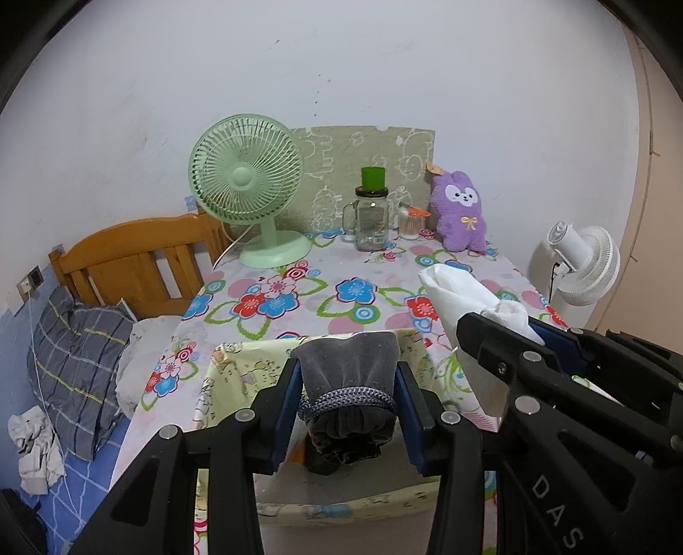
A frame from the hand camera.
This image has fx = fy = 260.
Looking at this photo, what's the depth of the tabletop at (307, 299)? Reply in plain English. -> The tabletop at (307, 299) has a depth from the camera of 455 mm.
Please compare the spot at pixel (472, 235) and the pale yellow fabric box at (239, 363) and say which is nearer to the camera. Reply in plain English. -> When the spot at pixel (472, 235) and the pale yellow fabric box at (239, 363) are compared by distance to the camera, the closer is the pale yellow fabric box at (239, 363).
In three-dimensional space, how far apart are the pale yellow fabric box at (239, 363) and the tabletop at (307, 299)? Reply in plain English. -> Measured point to point, the pale yellow fabric box at (239, 363) and the tabletop at (307, 299) are 227 mm apart.
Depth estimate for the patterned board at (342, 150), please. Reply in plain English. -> The camera's distance to the patterned board at (342, 150) comes out to 582 mm.
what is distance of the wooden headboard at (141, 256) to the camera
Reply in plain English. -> From the viewpoint of this photo, the wooden headboard at (141, 256) is 660 mm away.
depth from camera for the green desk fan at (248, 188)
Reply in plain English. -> The green desk fan at (248, 188) is at a depth of 406 mm.
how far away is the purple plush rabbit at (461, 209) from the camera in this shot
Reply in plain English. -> From the viewpoint of this photo, the purple plush rabbit at (461, 209) is 561 mm away.
